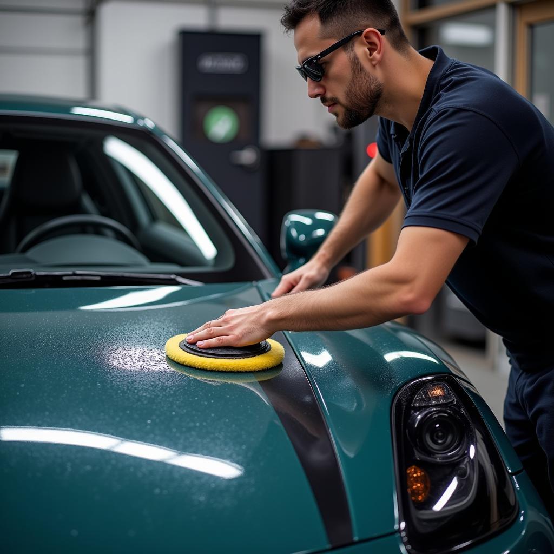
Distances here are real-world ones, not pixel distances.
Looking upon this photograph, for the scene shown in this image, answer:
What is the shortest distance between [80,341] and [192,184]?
33.9 inches

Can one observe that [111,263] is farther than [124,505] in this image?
Yes

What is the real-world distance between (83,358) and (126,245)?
2.74ft

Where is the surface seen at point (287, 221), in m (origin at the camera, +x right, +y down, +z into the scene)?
(0.03, -0.16, 1.97)

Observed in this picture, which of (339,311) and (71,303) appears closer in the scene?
(339,311)

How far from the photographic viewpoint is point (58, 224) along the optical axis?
2.06 metres

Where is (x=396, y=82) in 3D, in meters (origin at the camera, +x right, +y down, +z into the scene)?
(0.25, -0.40, 1.46)

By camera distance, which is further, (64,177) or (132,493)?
(64,177)

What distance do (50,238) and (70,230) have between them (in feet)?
0.21

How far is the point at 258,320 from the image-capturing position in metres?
1.32

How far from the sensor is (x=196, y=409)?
3.64ft

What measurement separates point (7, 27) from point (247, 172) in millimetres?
2916

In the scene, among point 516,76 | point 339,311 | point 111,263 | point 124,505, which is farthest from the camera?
point 516,76

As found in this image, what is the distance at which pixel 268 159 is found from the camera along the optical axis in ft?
25.3

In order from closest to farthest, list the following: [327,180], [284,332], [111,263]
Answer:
[284,332] → [111,263] → [327,180]

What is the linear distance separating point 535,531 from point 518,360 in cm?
49

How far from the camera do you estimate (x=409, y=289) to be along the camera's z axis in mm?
1215

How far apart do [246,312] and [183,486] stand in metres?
0.44

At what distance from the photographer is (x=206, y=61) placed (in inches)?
294

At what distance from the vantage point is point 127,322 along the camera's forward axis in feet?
4.75

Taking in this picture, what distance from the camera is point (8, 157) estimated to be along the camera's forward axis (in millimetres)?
2178

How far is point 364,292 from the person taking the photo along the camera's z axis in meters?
1.24

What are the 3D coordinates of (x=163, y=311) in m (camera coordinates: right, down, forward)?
(-0.25, 0.08, 1.53)
